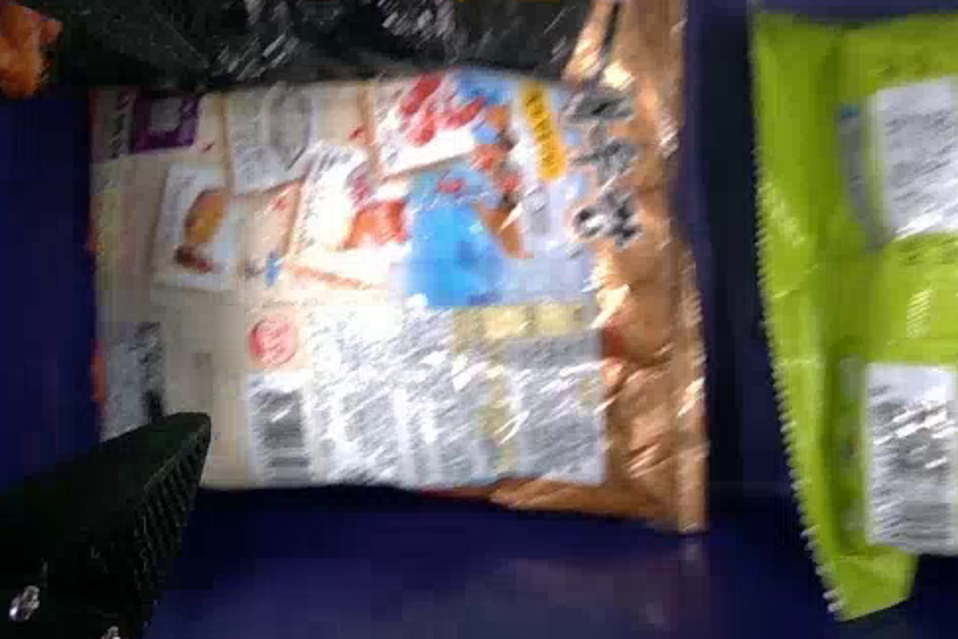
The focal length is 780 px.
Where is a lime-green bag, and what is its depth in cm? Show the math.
Pixel: (945, 152)
Edges: (939, 16), (956, 552)
Apparent size = sqrt((956 - 939)**2 + (552 - 16)**2) = 536 px
Real size ~ 13.9 cm
Depth = focal length * real size / apparent size = 780 * 13.9 / 536 = 20.2 cm
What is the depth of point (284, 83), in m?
0.248
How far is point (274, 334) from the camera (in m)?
0.248
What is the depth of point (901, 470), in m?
0.192
